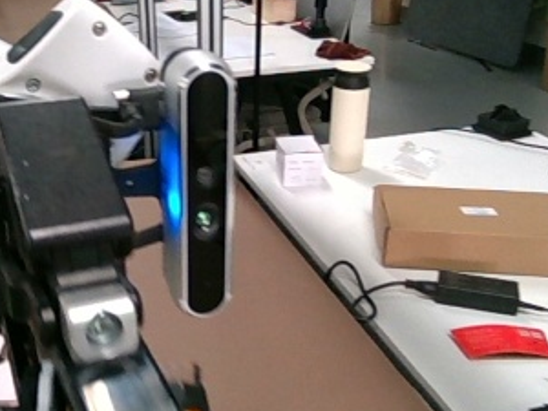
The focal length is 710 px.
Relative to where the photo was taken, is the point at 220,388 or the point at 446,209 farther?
the point at 446,209

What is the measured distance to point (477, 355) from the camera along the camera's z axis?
3.010ft

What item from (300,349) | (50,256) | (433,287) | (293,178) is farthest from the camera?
(293,178)

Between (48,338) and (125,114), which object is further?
(125,114)

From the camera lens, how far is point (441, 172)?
142.9 centimetres

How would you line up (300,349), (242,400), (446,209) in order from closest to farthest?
(242,400) < (300,349) < (446,209)

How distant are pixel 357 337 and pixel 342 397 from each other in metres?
0.120

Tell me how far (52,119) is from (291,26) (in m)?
2.368

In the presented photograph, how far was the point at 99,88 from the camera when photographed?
1.115 ft

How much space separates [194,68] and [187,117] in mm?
20

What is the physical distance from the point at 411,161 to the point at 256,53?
779mm

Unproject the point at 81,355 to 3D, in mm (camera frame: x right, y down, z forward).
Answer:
(-64, 50, 228)

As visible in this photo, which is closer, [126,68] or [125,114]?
[125,114]

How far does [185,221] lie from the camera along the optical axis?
0.283 meters

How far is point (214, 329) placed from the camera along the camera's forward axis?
939 mm

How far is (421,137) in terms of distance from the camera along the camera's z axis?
1.586m

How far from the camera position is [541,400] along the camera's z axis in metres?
0.855

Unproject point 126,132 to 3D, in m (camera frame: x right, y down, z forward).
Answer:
(-0.062, -0.031, 0.292)

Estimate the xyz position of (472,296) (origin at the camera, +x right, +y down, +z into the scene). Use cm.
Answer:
(26.3, 12.3, 101.3)

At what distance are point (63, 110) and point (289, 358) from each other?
0.675 metres

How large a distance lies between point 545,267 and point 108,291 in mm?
964

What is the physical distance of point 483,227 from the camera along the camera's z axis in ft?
3.602

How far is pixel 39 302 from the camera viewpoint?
23.9 centimetres
